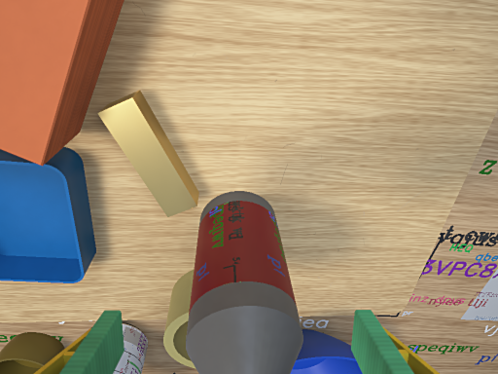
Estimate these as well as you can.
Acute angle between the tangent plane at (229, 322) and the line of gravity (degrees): 32 degrees
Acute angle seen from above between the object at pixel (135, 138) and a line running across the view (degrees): 68 degrees
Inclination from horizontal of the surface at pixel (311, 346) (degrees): 59 degrees
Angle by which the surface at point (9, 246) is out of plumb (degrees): 90 degrees
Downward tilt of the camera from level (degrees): 59 degrees
